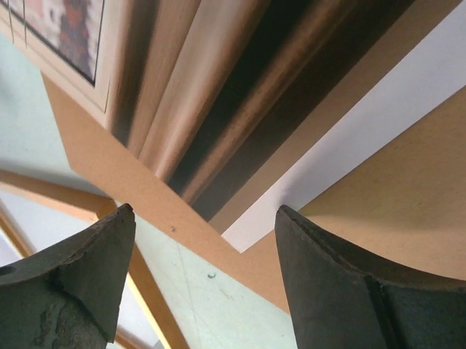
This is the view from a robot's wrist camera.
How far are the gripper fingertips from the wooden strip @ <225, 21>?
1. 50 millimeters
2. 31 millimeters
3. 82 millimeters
3.
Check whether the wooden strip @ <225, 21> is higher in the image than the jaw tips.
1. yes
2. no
1.
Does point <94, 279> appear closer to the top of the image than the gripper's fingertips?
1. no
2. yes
1.
